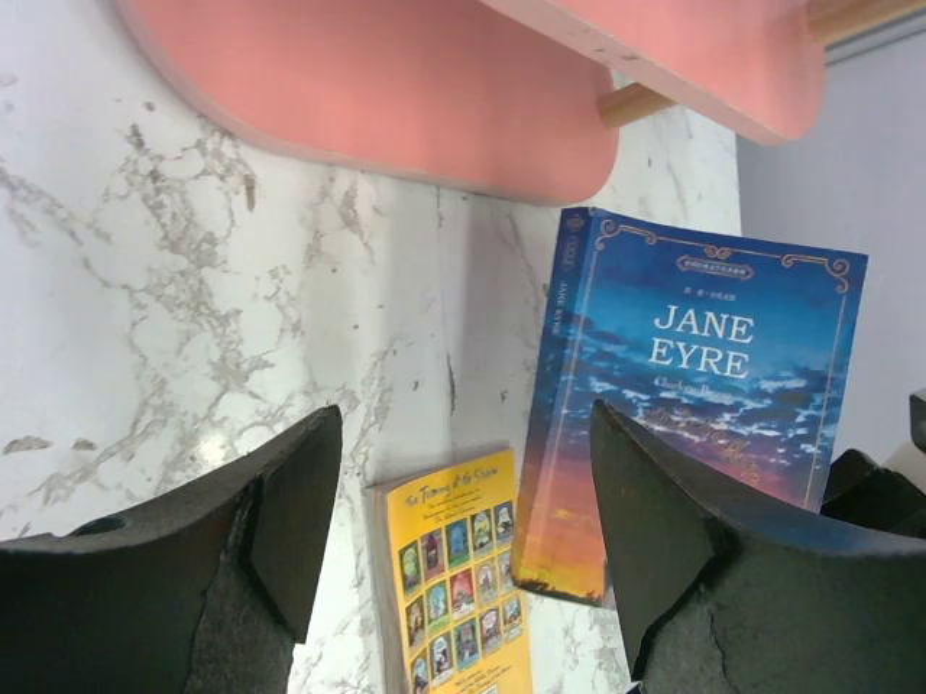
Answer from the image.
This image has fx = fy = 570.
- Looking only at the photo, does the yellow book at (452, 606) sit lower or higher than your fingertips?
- lower
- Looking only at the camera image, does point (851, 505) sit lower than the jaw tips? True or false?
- true
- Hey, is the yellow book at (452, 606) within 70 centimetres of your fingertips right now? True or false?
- true
